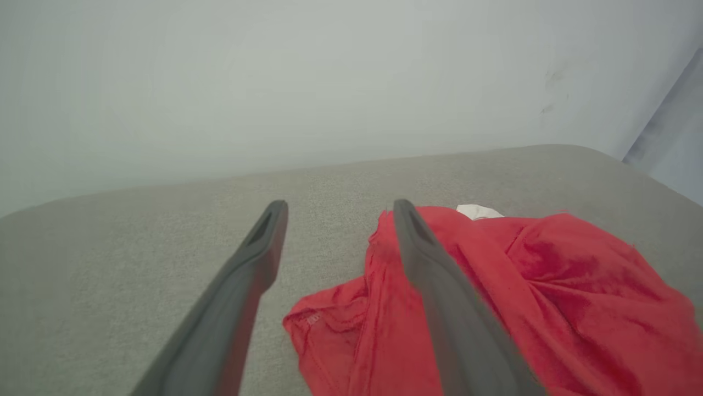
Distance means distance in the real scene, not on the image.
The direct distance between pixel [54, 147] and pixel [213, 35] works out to 35.2 cm.
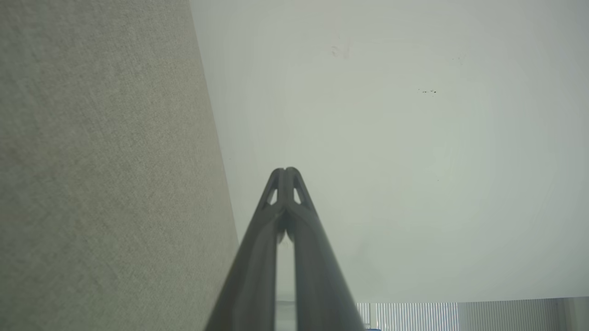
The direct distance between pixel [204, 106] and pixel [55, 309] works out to 26.5 cm.
